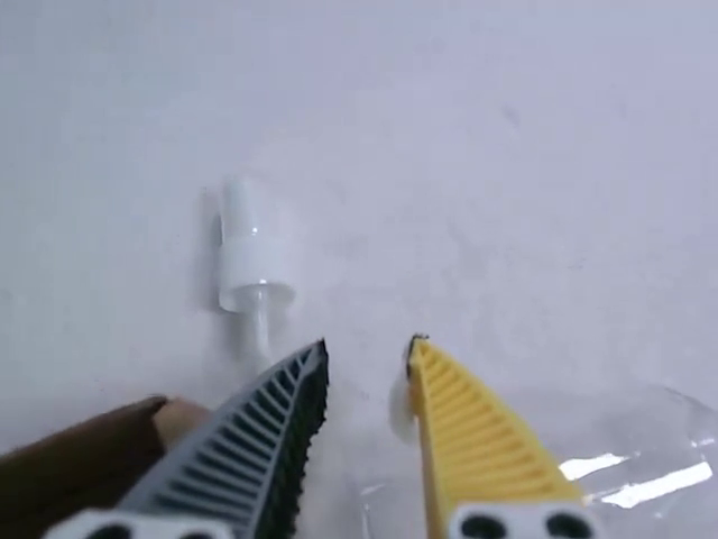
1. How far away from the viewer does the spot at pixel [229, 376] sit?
It's about 15.8 cm away.
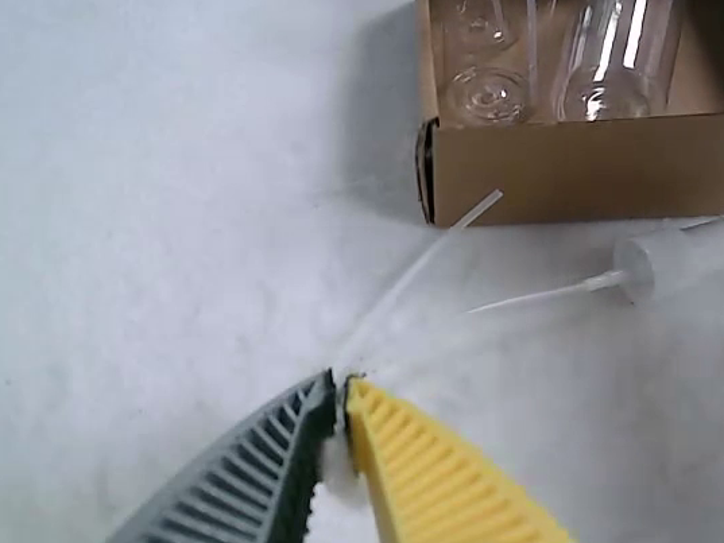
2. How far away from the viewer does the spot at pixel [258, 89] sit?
It's about 29.7 cm away.
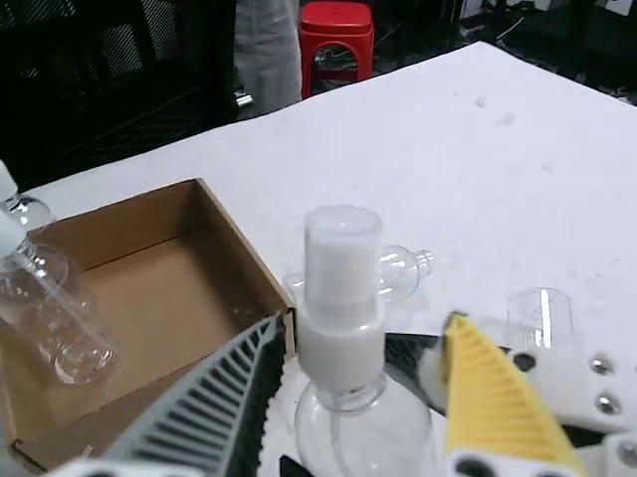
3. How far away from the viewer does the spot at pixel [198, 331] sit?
It's about 30.3 cm away.
